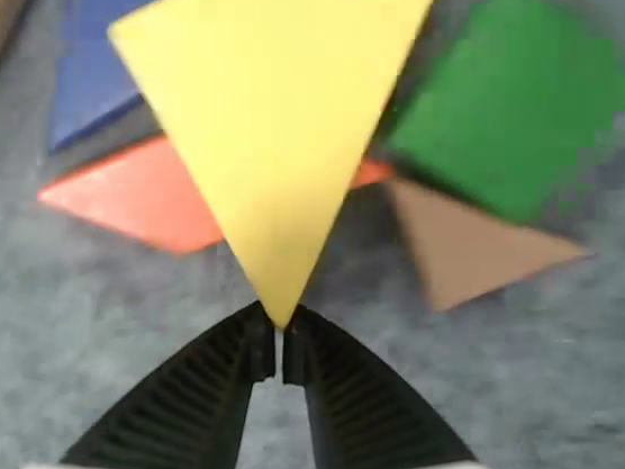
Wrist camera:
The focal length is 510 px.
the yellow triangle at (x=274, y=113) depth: 100 millimetres
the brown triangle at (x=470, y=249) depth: 113 millimetres
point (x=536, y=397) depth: 133 millimetres
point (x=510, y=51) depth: 98 millimetres
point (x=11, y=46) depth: 109 millimetres
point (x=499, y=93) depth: 101 millimetres
